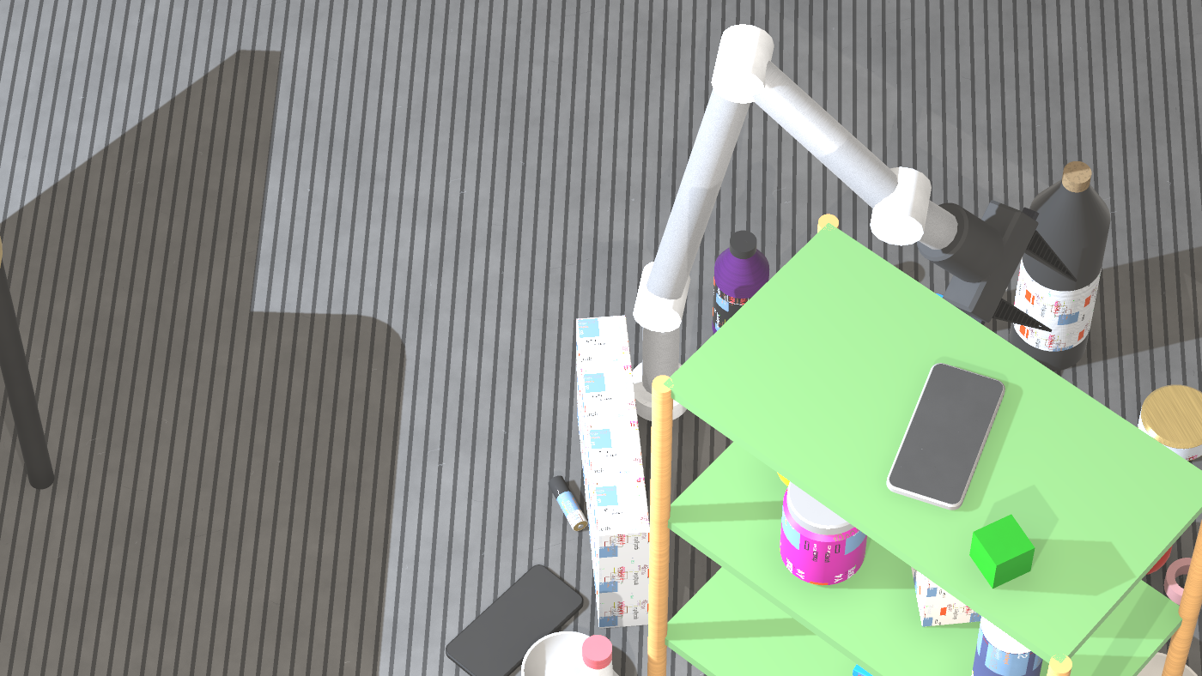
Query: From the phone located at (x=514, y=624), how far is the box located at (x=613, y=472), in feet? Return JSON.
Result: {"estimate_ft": 0.7}
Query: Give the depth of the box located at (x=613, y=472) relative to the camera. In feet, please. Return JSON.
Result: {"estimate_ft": 12.1}
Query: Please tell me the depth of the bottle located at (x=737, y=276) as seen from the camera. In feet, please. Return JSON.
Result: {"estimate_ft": 12.8}
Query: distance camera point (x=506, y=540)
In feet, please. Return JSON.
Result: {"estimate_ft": 12.7}
